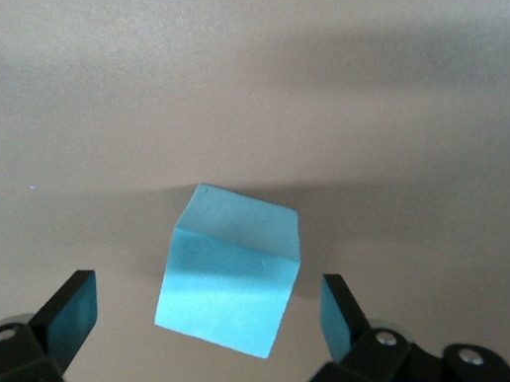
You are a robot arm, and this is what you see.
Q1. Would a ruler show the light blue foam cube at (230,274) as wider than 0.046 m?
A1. Yes.

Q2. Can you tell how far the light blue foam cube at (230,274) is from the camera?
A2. 182 mm.

